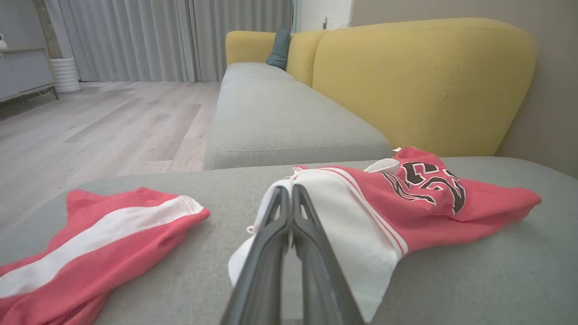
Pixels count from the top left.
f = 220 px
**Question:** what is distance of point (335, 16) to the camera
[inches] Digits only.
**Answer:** 71.5

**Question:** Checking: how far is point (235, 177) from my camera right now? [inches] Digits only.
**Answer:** 14.8

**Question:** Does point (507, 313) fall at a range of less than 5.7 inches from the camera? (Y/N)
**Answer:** N

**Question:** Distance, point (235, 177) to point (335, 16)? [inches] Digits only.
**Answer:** 79.1

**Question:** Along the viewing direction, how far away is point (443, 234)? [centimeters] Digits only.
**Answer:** 22.2

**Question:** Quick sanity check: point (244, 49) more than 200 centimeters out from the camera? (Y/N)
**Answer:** Y

